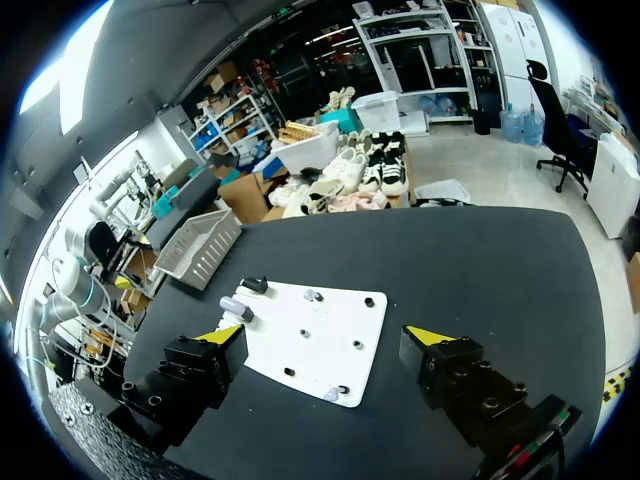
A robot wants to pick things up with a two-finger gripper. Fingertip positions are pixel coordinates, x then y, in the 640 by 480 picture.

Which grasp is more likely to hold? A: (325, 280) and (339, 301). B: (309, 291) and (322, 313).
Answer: B

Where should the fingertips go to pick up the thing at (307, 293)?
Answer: [[299, 312], [334, 286]]

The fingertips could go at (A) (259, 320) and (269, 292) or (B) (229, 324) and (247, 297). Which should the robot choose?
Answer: B

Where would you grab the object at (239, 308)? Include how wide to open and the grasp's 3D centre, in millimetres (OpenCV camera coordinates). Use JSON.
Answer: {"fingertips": [[235, 322], [247, 301]], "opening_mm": 44, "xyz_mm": [-146, 108, 340]}

